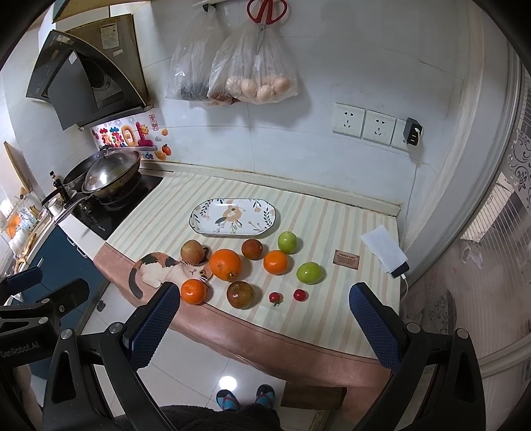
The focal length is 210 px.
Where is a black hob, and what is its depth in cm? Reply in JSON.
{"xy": [102, 216], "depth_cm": 72.8}
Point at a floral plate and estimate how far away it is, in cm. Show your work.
Location: (240, 217)
Edges: (190, 216), (275, 217)
Apparent span = √((275 - 190)² + (217 - 216)²) = 85 px
Actual span ≈ 28.1 cm
Distance from the camera = focal length × actual span / apparent span = 210 × 28.1 / 85 = 69.4 cm
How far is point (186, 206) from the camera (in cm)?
73.0
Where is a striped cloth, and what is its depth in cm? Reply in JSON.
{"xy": [321, 321], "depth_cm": 42.8}
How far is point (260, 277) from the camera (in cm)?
51.9
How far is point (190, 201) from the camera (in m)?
0.745
